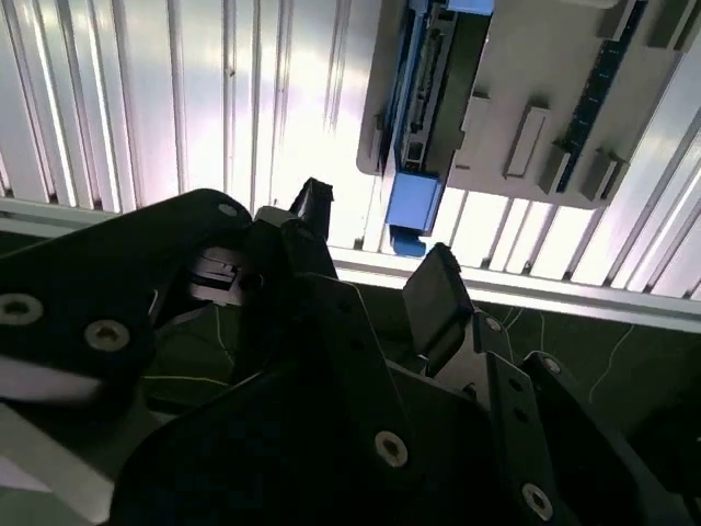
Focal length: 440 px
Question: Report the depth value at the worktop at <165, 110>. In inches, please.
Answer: 13.5 in

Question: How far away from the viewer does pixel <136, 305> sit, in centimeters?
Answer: 7.2 cm

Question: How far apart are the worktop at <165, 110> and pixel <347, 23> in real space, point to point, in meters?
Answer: 0.157 m

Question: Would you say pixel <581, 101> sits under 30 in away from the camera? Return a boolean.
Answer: true

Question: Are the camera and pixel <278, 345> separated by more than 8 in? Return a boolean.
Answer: false

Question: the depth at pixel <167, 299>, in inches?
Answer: 3.8 in

